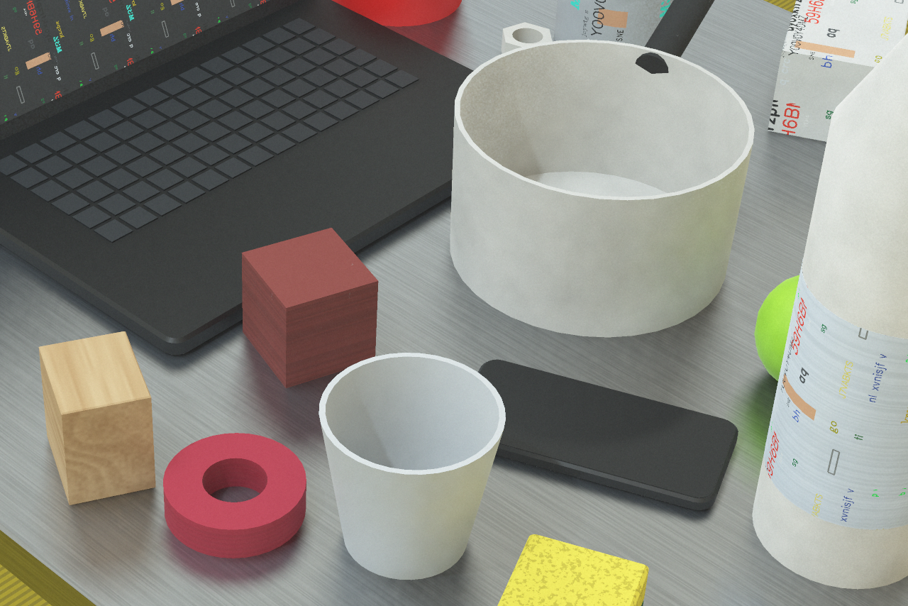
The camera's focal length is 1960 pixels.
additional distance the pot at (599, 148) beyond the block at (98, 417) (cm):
27.4
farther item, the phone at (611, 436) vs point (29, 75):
point (29, 75)
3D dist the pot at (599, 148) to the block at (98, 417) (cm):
40.7
